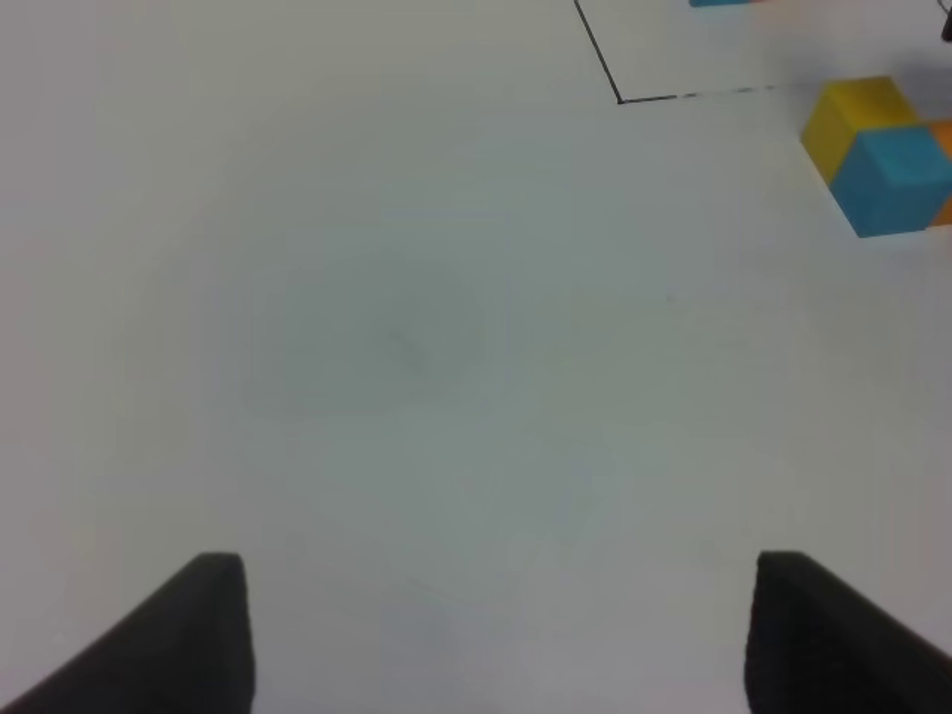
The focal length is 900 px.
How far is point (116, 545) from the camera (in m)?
0.361
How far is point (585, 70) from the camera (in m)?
0.524
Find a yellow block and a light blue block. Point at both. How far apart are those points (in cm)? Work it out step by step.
Yellow block: at (854, 104), depth ≈ 45.7 cm
Light blue block: at (890, 186), depth ≈ 42.8 cm
Difference in the image plane ≈ 4.6 cm
Depth difference = 45.7 − 42.8 = 2.9 cm
Straight-line distance = √(difference in the image plane² + depth difference²) = √(4.6² + 2.9²) = 5.4 cm
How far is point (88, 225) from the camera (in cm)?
45.3
